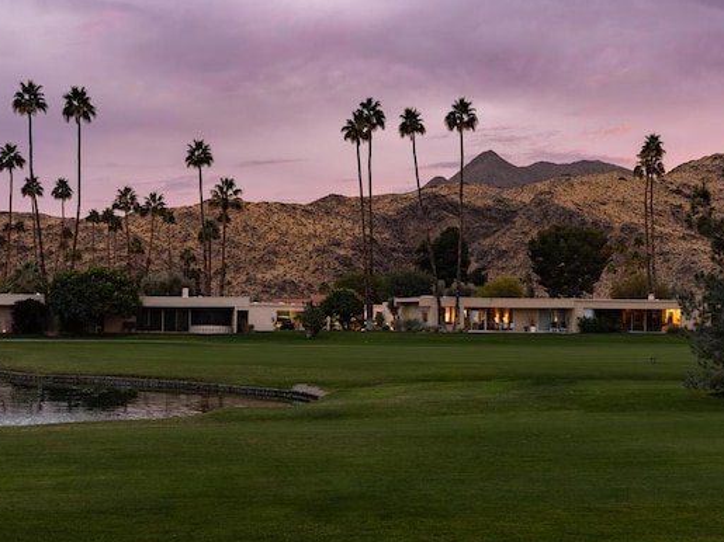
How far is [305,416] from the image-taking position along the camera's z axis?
27.4m

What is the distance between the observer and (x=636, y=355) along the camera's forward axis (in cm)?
5888

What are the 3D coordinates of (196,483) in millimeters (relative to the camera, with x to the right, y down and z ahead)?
(-2334, 2999, 14408)

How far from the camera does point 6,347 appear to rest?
71.8m

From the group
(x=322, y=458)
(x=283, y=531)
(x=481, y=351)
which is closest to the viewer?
(x=283, y=531)

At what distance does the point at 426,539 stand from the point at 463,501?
2.17 m

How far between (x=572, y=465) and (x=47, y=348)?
57.9m

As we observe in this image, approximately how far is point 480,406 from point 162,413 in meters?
12.2

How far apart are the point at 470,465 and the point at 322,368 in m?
32.2

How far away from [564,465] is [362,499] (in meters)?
4.27

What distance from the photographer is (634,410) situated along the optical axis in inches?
1051

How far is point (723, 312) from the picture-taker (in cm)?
2823

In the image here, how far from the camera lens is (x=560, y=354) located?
61.4 metres

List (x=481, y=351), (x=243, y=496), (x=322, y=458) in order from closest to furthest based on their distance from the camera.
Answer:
(x=243, y=496) → (x=322, y=458) → (x=481, y=351)

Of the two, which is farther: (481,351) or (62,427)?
(481,351)

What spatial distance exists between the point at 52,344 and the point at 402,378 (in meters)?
41.1

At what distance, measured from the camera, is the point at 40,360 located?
5749 cm

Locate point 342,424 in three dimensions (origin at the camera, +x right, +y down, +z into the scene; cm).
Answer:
(-46, 361, 2395)

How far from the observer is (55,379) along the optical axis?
49.3 metres

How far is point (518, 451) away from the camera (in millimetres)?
17769

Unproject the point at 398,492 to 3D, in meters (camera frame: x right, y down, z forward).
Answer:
(0.49, 2.98, 13.73)

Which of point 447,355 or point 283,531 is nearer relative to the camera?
point 283,531

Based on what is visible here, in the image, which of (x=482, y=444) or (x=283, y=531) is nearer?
(x=283, y=531)
